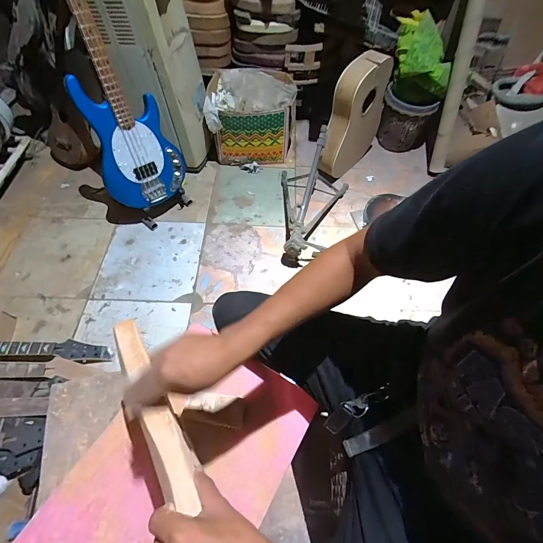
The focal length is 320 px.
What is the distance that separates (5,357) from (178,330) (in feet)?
1.734

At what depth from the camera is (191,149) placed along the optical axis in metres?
1.505

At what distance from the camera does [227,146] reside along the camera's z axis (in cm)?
149.9

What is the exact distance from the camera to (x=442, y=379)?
1.287 feet

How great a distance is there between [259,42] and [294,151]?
511 millimetres

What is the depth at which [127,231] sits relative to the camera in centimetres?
137.0

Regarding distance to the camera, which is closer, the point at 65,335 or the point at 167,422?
the point at 167,422

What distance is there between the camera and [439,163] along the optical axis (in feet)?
5.122

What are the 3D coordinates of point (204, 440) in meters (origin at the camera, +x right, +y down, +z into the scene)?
(-0.125, 0.319, 0.601)

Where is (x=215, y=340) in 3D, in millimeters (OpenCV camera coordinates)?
(-76, 93, 432)

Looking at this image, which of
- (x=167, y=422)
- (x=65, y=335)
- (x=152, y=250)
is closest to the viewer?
(x=167, y=422)

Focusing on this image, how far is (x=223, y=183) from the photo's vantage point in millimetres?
1580

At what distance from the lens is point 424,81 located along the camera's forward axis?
52.43 inches

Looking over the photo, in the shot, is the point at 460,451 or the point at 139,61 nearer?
the point at 460,451

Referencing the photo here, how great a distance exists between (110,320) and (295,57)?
1418mm

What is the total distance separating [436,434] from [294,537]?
0.358 m

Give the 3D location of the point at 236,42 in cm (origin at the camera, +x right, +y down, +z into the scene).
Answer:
(-16.8, -110.2, 153.9)

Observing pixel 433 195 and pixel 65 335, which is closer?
pixel 433 195

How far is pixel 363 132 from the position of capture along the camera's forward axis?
1500 mm

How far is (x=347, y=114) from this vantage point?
1.309 m

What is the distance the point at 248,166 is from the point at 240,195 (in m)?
0.173

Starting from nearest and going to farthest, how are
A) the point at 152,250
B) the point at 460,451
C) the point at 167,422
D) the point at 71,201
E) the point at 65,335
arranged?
the point at 460,451
the point at 167,422
the point at 65,335
the point at 152,250
the point at 71,201

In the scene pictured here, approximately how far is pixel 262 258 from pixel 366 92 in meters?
0.774
